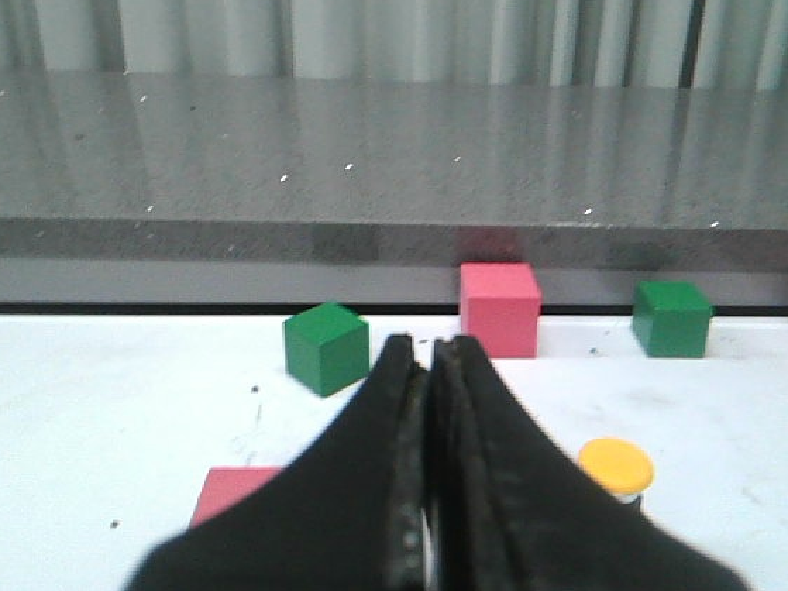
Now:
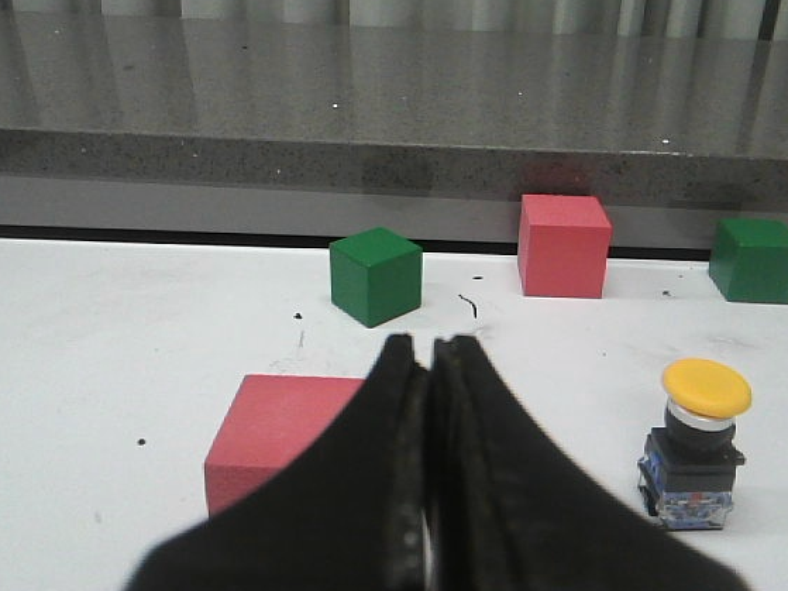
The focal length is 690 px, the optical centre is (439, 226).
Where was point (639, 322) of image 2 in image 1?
[568, 382]
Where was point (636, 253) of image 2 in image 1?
[566, 309]
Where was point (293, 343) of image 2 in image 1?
[252, 417]
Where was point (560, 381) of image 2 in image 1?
hidden
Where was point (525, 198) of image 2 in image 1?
[463, 267]
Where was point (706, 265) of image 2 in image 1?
[629, 320]
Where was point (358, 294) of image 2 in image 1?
[311, 366]
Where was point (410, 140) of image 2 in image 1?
[357, 215]
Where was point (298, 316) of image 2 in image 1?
[254, 389]
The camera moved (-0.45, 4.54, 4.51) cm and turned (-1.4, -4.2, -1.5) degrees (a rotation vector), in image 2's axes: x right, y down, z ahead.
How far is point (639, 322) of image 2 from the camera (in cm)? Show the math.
Same point in image 1: (568, 382)
Lens distortion: small
Without the rotation = (568, 382) rotated by (1.4, 4.2, 1.5) degrees = (616, 371)
Parallax in y = 371 − 322 = 49 px
Pixels from centre = 371 − 226 = 145 px
Depth = (focal length × move down − pixels from centre × move ahead) / parallax = (690 × 4.54 − 145 × 4.51) / 49 = (3132.6 − 653.95) / 49 = 2478.65 / 49 = 50.6 cm
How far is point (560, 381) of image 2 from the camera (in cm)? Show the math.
Same point in image 1: hidden, so can't triangulate
Depth ≈ 43.3 cm
